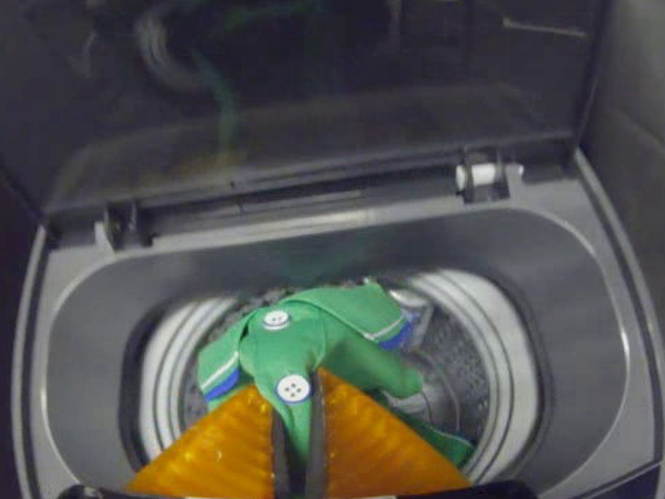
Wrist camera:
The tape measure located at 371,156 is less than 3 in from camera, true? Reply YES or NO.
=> This image doesn't seem to have a tape measure in it.
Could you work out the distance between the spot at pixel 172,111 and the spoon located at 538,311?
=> I don't see any spoon in this image.
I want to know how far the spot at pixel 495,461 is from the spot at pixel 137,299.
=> 9.8 in
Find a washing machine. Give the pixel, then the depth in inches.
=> 620,348, 7.0 in
